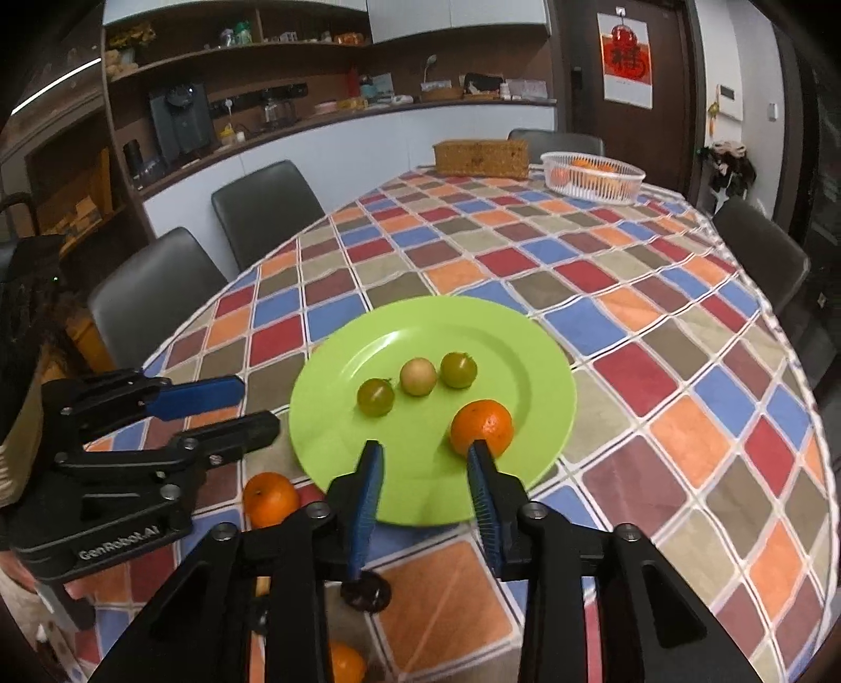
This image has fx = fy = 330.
A string stretched from the tan round fruit @ (418, 376) to the orange @ (482, 427) would measure 72 millimeters.
Of the green plate and the woven box, the camera is closer to the green plate.
The 3D distance between the woven box @ (481, 158) and the dark fruit @ (367, 590) comes to 893 millimeters.
